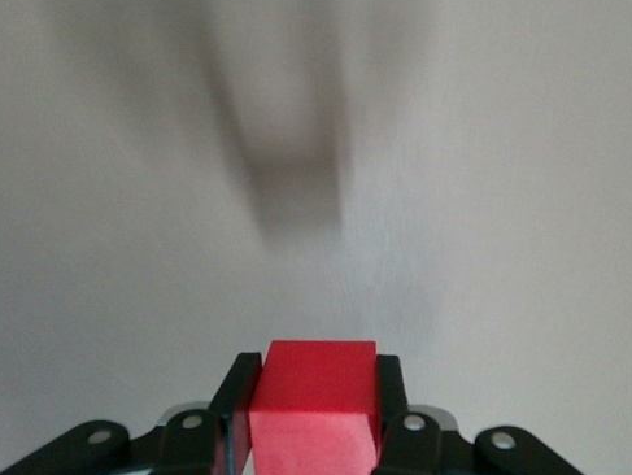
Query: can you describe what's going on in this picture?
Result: a black gripper with round metal screws has a red block between its two fingers. behind it is a plain, pale grey surface with a soft, blurry shadow on it.
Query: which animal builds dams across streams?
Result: the beaver
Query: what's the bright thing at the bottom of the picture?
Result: it looks like a red block or cube.
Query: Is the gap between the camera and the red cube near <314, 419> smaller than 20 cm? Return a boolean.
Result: true
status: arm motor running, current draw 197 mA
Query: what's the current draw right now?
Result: 197 mA
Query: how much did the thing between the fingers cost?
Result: i can't tell what it cost from a photo.
